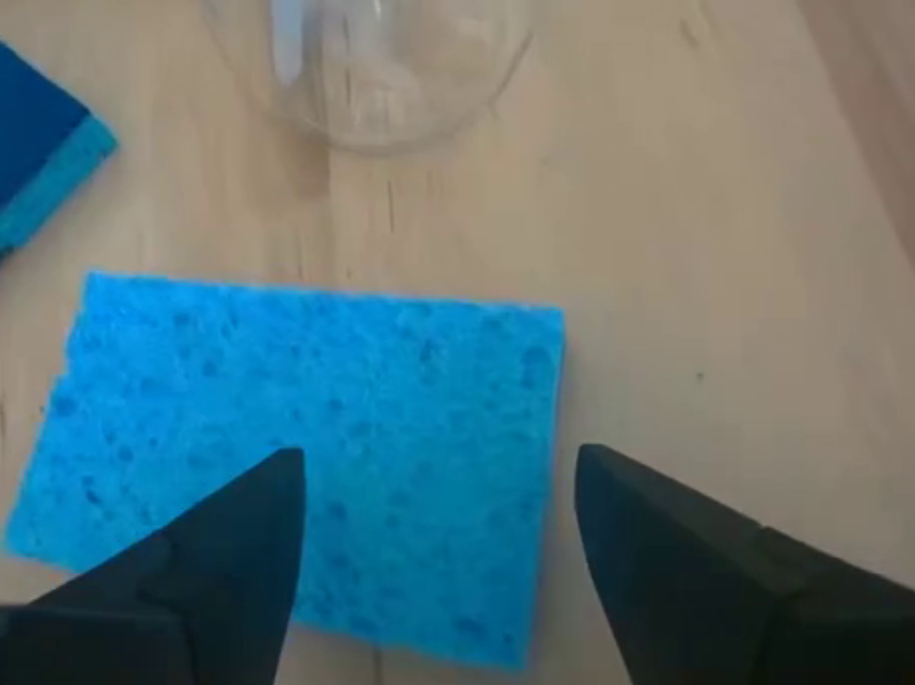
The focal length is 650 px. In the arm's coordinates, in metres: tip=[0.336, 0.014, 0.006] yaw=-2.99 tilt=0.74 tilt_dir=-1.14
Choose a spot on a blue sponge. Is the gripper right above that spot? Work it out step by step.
Blue sponge: pixel (224, 371)
Going straight down, the gripper lands at: (449, 472)
Error right in the image ≈ -0.043 m
Error up in the image ≈ 0.021 m
Image right, in the arm's axes = (cos(yaw), sin(yaw)) = (cos(-2.99), sin(-2.99)) = (-0.989, -0.151)
Image up, in the arm's axes = (-sin(yaw), cos(yaw)) = (0.151, -0.989)
Move = error right * image right + error up * image up = -0.043 * (-0.989, -0.151) + 0.021 * (0.151, -0.989) = (0.046, -0.014) m
New position = tip + move = (0.336, 0.014) + (0.046, -0.014) = (0.382, 0.000) m
Length of the move = sqrt(0.046^2 + (-0.014)^2) = 0.048 m
Lined up (within 0.02 m)? 0.048 >= 0.02, so no
